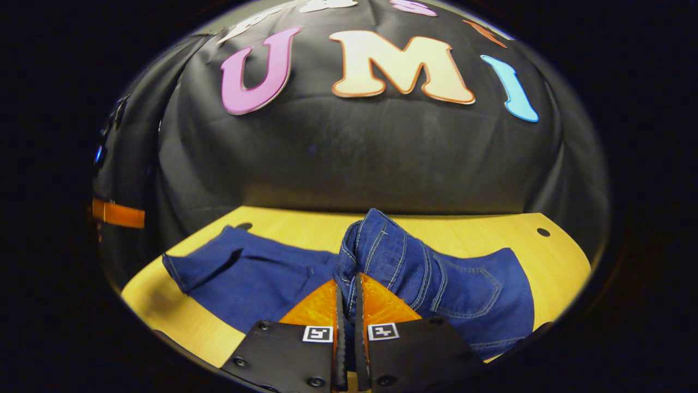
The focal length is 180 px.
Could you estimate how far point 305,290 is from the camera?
8.52 inches

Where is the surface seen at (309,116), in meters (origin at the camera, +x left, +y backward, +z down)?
(0.103, -0.391, -0.244)

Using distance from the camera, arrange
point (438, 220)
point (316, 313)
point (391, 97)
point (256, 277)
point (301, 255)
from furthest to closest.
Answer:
point (438, 220)
point (391, 97)
point (301, 255)
point (256, 277)
point (316, 313)

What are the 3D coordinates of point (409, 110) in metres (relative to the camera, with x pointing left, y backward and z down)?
(-0.147, -0.356, -0.249)

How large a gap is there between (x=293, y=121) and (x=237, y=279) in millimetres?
427

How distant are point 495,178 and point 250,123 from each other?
759 millimetres

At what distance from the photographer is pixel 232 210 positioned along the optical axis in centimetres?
56.2

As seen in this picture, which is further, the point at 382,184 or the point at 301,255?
the point at 382,184

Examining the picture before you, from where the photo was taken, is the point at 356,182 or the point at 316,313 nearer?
the point at 316,313

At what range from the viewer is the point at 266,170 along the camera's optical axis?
0.47 metres

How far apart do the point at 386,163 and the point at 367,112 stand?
15.3cm

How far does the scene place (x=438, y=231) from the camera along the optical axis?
0.39m

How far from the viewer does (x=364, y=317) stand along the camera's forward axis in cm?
7.5

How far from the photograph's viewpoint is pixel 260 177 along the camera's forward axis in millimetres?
485

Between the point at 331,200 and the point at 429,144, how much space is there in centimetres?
31.4

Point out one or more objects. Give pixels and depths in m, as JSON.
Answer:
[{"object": "back pocket", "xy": [474, 295], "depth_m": 0.156}, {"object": "table", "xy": [463, 230], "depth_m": 0.376}, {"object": "legs", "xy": [261, 278], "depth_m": 0.229}, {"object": "bunched waist", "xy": [381, 245], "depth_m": 0.166}]

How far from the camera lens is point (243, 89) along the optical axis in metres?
0.34

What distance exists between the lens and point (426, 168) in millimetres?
410
